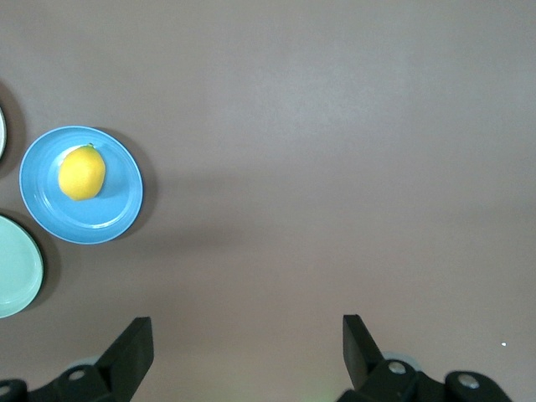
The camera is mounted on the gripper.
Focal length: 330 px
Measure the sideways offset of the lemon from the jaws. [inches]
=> Left 10.7 inches.
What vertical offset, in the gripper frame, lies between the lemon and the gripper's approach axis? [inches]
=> Up 2.6 inches.
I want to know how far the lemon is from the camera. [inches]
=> 19.4 inches.
